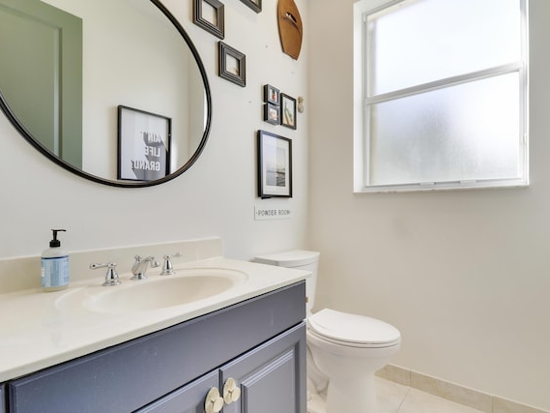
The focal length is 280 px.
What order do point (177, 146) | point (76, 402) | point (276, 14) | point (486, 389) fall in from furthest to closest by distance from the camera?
point (276, 14) > point (486, 389) > point (177, 146) > point (76, 402)

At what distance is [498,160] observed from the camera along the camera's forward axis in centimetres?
145

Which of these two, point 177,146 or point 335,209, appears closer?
point 177,146

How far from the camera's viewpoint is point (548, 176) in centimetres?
125

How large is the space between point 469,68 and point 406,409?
6.19 feet

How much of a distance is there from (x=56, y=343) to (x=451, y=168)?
1.83 meters

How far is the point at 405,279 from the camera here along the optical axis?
5.36 feet

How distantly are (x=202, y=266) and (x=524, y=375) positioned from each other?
1.61 m

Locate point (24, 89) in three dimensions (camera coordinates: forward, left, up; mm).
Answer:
(824, 723, 338)

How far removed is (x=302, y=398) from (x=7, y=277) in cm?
97

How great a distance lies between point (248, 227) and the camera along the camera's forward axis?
1.51 metres

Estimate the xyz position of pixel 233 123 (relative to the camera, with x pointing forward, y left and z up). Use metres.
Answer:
(1.43, 0.21, 0.42)

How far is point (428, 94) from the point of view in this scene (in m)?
1.67

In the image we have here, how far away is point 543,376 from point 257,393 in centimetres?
141

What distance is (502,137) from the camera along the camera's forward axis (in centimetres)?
144

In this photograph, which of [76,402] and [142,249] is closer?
[76,402]

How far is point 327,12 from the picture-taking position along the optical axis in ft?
6.34

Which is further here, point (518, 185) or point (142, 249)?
point (518, 185)

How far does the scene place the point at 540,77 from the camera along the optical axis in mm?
1274

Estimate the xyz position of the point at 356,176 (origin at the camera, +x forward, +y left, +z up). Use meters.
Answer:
(1.84, -0.54, 0.20)

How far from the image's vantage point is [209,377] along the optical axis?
673 mm

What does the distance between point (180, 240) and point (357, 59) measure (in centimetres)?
162

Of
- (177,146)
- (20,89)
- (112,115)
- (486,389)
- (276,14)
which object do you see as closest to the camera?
(20,89)
